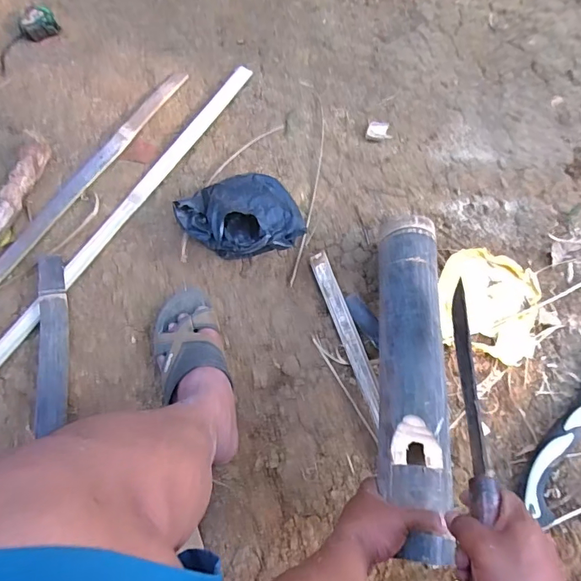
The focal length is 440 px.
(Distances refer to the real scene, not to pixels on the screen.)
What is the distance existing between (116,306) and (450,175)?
645 mm

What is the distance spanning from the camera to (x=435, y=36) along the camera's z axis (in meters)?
0.96

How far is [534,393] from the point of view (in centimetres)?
67.2

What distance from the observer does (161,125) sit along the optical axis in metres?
0.89

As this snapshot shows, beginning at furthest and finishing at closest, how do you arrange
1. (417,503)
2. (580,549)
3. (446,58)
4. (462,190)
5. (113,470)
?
1. (446,58)
2. (462,190)
3. (580,549)
4. (417,503)
5. (113,470)

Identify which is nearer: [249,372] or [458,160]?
[249,372]

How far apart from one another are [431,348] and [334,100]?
57.5cm

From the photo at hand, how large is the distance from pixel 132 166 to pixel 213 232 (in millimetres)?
273

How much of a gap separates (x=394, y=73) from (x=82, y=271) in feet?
2.38

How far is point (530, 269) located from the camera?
0.74 meters

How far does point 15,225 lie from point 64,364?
288 millimetres

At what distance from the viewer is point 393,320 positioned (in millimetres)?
615

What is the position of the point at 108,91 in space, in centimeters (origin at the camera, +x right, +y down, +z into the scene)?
(-38.4, -41.9, 92.9)

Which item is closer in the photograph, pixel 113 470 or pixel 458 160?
pixel 113 470

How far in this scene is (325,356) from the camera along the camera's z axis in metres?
0.71

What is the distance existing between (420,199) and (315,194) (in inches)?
7.65

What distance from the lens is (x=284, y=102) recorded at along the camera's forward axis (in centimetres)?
90.9

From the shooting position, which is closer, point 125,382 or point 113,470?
point 113,470

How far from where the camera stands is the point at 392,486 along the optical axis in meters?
0.52

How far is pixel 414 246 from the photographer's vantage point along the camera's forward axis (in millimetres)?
664

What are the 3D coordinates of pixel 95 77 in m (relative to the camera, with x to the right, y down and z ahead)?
(-0.416, -0.455, 0.941)

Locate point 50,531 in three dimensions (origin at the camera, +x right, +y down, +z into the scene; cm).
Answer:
(-12.7, 12.8, 23.4)

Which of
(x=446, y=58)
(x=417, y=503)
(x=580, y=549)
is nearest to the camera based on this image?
(x=417, y=503)
